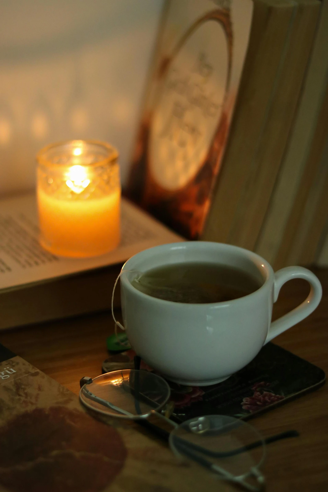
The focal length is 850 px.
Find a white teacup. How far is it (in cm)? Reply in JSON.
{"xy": [207, 323], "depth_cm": 47.6}
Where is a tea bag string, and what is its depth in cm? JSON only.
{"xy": [112, 300], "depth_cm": 55.2}
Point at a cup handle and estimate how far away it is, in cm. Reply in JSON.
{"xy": [299, 309], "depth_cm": 52.9}
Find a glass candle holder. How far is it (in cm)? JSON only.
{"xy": [79, 198], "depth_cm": 62.7}
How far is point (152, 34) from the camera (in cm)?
73.6
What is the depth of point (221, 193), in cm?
63.8
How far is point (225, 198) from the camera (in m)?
0.635
